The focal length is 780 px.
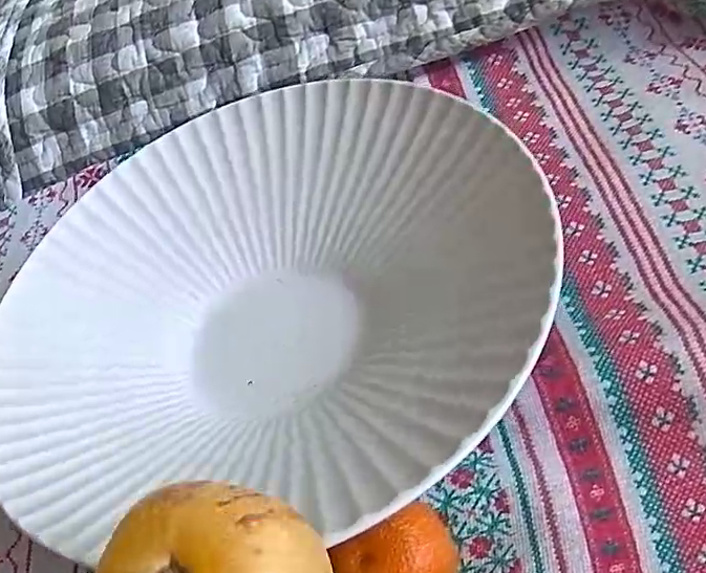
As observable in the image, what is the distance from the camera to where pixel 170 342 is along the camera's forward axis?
29.6cm

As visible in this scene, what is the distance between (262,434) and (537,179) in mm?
122

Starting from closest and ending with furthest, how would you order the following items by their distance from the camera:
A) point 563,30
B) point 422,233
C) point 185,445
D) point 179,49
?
point 185,445, point 422,233, point 563,30, point 179,49

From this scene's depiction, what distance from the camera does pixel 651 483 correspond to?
212 millimetres

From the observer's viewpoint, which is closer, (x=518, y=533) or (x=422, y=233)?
(x=518, y=533)

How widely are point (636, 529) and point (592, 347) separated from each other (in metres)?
0.060

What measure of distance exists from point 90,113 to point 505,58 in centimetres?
21.4

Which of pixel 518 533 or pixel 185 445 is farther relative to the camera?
pixel 185 445

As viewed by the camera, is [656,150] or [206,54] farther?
[206,54]

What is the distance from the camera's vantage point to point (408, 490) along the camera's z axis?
18.5 centimetres

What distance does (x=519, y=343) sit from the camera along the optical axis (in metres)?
0.210

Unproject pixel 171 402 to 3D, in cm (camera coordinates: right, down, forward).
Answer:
(-6.6, 4.2, 27.6)

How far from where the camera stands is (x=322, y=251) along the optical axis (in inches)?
11.78

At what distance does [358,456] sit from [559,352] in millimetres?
75

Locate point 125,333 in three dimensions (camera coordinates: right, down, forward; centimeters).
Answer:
(-8.9, 1.8, 29.6)

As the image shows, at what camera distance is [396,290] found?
0.272 metres

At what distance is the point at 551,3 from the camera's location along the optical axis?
0.335 m

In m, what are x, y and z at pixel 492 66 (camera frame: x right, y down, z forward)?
(0.068, -0.105, 0.358)

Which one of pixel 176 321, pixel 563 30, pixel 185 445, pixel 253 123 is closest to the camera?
pixel 185 445

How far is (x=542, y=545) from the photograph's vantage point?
20.7 centimetres

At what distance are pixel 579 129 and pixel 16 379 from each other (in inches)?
9.81

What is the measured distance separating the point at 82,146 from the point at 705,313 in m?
0.316

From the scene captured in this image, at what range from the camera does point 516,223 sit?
24.3 cm
